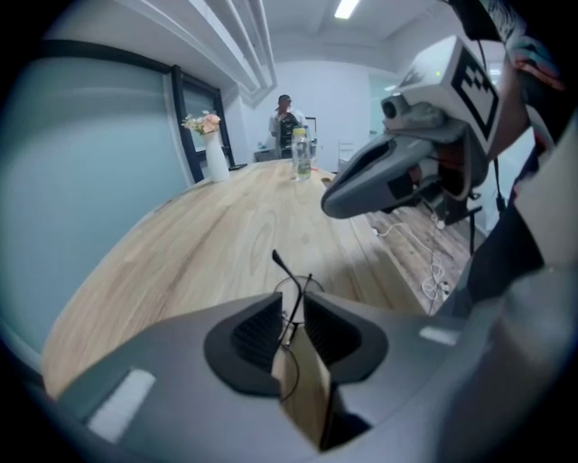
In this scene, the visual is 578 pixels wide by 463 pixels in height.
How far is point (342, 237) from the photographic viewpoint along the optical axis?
0.20 meters

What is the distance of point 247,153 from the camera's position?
180.6 cm

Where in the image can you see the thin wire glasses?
(282, 263)

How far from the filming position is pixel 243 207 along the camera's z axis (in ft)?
1.07

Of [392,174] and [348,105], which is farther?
[348,105]

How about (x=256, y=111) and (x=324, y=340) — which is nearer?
(x=324, y=340)

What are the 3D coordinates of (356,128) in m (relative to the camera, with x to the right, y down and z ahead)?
(1.430, -2.159, 2.435)

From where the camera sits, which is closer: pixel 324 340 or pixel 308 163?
pixel 324 340

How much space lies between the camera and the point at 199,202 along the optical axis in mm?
410

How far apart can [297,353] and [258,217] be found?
237 millimetres

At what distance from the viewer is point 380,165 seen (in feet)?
0.29

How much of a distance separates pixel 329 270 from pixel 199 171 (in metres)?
1.38

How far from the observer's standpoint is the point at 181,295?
0.14 m

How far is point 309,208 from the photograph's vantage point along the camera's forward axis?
29.1 centimetres

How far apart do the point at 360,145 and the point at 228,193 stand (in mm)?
3329

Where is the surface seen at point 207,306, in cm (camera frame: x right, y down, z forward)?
(-9.4, 8.9, 12.8)

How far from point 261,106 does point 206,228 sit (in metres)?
3.17

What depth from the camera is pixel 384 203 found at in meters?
0.09
